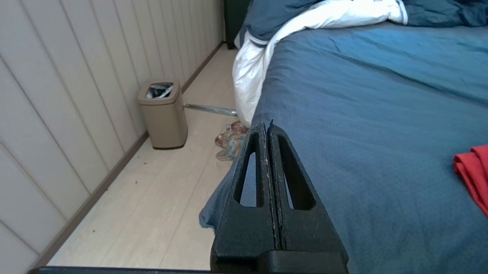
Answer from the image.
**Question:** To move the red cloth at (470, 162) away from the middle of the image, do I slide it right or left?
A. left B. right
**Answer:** B. right

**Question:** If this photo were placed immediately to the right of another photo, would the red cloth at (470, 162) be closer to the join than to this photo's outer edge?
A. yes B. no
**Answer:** B. no

